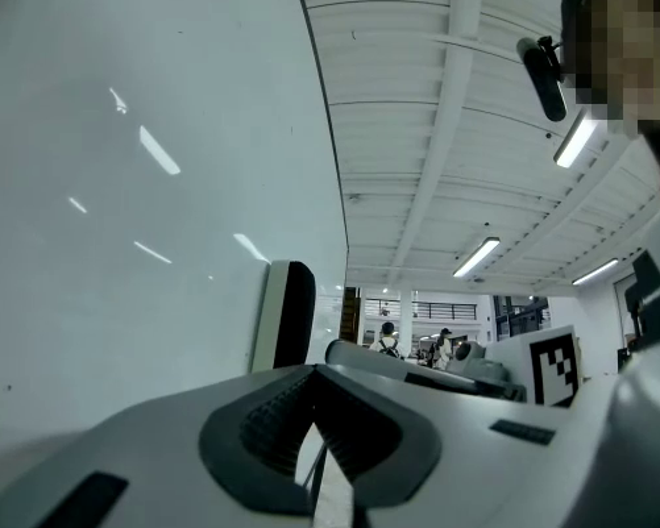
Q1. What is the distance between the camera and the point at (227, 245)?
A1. Approximately 15.8 cm.

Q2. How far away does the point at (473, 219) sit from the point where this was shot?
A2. Approximately 236.0 cm.

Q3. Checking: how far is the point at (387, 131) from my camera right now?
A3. Approximately 159.4 cm.

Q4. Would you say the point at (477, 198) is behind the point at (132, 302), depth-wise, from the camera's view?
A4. Yep.

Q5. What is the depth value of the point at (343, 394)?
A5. Approximately 7.7 cm.

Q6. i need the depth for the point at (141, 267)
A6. Approximately 8.4 cm.

